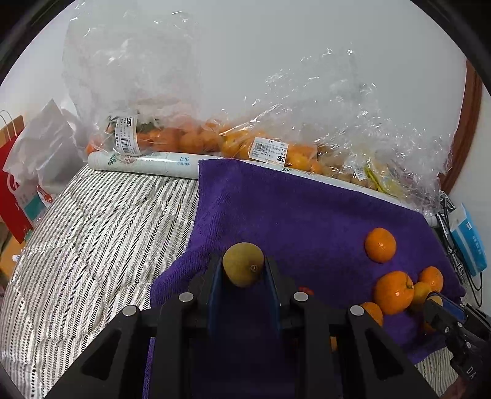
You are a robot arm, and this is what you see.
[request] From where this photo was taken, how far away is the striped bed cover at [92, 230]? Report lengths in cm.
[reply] Roughly 15.9 centimeters from the viewpoint.
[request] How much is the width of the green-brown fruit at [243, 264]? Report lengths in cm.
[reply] 2.4 centimeters, roughly.
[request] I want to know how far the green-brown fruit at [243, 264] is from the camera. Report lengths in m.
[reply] Close to 0.107 meters.
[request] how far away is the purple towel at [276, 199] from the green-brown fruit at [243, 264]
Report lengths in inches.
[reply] Approximately 4.4 inches.
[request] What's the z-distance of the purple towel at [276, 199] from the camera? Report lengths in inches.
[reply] 8.0 inches or so.
